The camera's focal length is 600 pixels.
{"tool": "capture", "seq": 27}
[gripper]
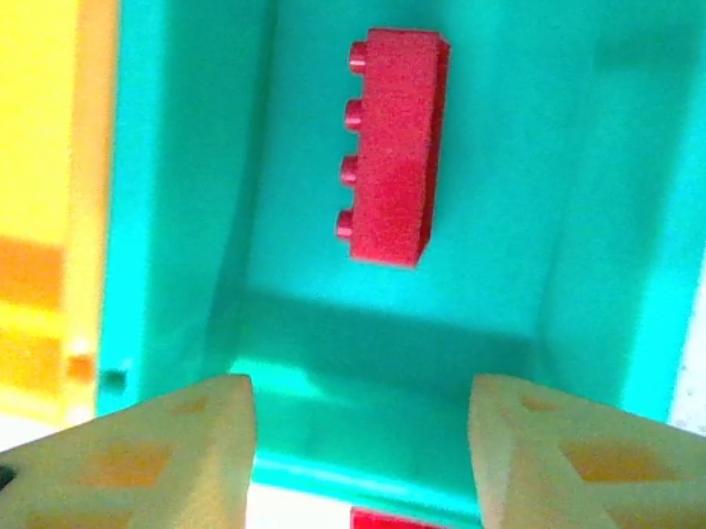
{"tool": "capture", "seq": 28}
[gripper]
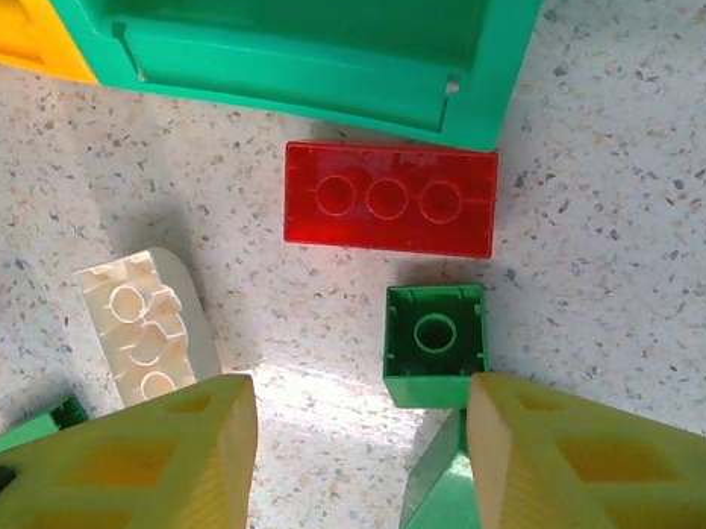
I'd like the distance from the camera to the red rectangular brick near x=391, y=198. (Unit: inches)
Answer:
Approx. 7.1 inches.
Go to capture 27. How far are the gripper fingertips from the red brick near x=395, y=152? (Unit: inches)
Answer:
Approx. 3.1 inches.
